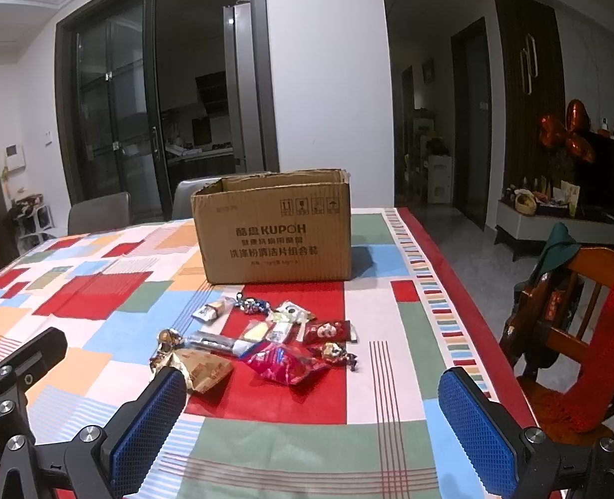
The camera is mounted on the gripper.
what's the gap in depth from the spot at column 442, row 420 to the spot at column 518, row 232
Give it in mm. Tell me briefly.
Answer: 1696 mm farther.
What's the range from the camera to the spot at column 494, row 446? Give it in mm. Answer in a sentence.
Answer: It's roughly 59 mm from the lens.
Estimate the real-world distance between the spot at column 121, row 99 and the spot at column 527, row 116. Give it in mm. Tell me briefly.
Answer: Estimated: 3018 mm.
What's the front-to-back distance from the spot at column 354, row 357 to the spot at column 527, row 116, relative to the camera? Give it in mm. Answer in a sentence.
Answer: It's 1571 mm deeper.
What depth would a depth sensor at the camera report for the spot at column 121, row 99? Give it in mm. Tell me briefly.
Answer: Somewhere near 1579 mm.
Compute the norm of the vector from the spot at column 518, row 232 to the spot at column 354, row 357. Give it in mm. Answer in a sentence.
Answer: The distance is about 2244 mm.
